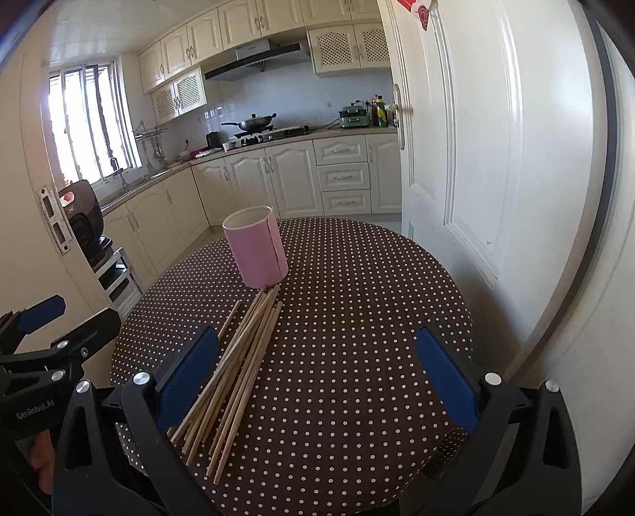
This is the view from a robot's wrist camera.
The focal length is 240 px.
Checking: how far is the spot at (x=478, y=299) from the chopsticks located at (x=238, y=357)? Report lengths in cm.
~43.3 centimeters
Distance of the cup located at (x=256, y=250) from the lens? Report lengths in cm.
~34.4 centimeters
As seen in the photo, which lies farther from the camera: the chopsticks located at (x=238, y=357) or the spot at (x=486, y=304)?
the spot at (x=486, y=304)
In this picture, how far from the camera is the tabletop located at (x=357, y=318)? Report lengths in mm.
~303 millimeters
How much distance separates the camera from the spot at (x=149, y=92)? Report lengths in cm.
~167.1 centimeters
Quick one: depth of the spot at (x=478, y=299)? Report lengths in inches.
~15.8 inches
